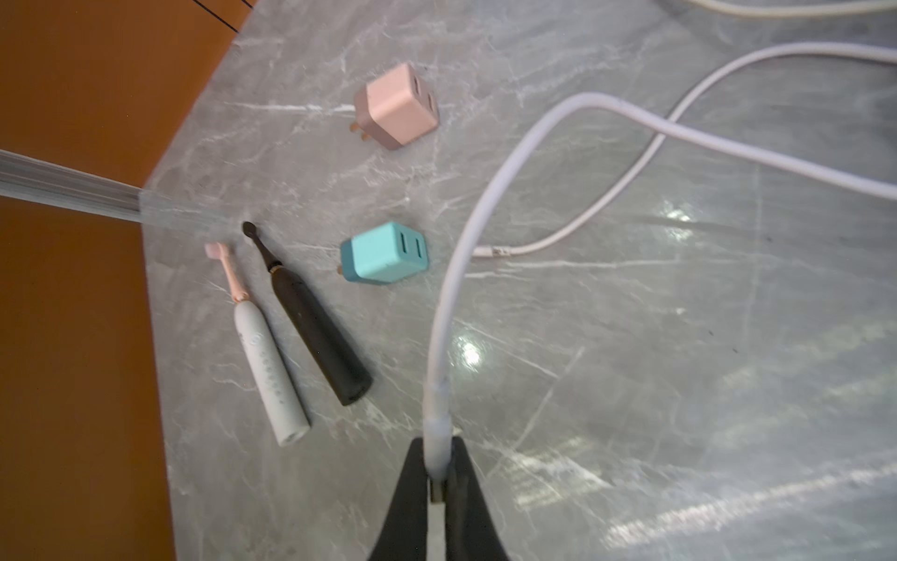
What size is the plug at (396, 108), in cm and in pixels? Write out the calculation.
Real span ≈ 5.4 cm
Opposite edges: (362, 130), (430, 88)
Span in pixels = √((430 − 362)² + (130 − 88)²) = 80 px
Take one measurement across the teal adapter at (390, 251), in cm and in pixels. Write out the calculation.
Real span ≈ 5.8 cm
Opposite edges: (341, 271), (424, 239)
Span in pixels = √((424 − 341)² + (271 − 239)²) = 89 px
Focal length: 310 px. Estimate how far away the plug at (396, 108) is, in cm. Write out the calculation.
Distance = focal length × real span / span in pixels = 310 × 5.4 / 80 = 20.9 cm
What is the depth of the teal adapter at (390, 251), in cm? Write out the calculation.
Distance = focal length × real span / span in pixels = 310 × 5.8 / 89 = 20.2 cm
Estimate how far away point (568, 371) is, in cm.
17.0
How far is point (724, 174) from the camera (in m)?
0.14
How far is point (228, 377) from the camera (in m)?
0.33
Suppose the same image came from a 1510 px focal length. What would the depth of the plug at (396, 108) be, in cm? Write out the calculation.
Distance = focal length × real span / span in pixels = 1510 × 5.4 / 80 = 101.9 cm
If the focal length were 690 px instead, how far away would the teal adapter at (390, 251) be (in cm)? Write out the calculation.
Distance = focal length × real span / span in pixels = 690 × 5.8 / 89 = 45.0 cm
